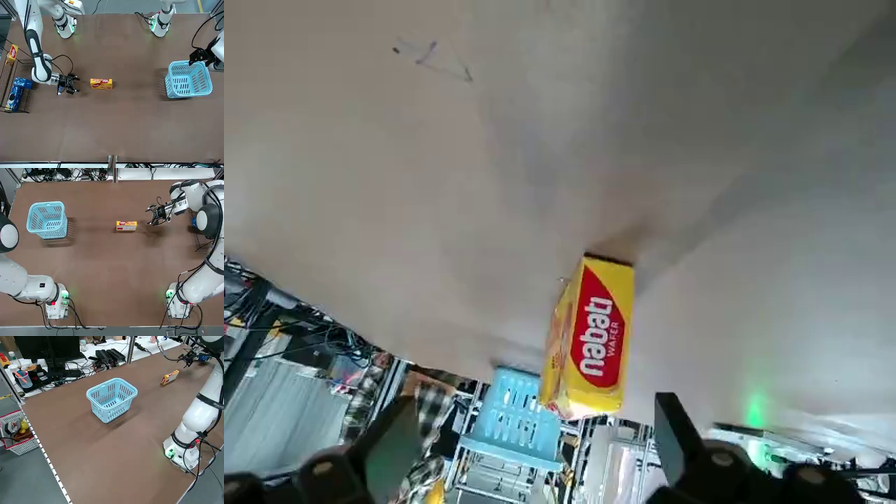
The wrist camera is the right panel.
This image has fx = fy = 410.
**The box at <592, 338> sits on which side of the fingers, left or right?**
right

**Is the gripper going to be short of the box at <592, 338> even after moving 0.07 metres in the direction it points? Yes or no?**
yes

